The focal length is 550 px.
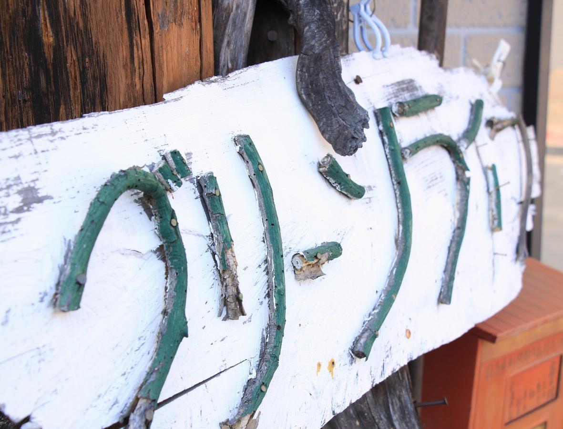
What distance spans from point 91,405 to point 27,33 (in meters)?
0.44

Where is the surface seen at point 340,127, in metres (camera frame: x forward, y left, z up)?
(0.78, -0.08, 0.12)

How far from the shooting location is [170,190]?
2.08ft

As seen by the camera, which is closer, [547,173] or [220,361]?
[220,361]

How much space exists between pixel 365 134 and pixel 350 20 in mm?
242

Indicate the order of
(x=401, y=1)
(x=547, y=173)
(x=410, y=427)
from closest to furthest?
(x=410, y=427), (x=401, y=1), (x=547, y=173)

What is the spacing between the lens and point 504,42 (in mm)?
1188

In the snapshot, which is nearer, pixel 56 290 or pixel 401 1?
pixel 56 290

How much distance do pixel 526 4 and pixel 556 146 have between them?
4369 millimetres

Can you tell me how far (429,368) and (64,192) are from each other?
930mm

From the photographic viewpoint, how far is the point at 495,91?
3.79 ft

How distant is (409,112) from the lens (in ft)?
3.02

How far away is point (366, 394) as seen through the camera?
3.22ft

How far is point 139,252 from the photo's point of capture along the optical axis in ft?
1.99

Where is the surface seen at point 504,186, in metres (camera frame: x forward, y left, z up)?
(1.11, -0.45, 0.06)

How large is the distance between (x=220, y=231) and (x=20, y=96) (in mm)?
298

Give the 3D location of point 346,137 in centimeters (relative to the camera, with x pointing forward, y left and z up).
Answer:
(78, -9, 11)

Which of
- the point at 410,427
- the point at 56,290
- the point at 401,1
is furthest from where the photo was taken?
the point at 401,1

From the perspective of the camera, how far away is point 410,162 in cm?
93

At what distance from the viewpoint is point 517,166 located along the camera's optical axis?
1152 millimetres

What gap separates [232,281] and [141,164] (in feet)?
0.58

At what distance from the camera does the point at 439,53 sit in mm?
1144

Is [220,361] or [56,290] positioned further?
[220,361]
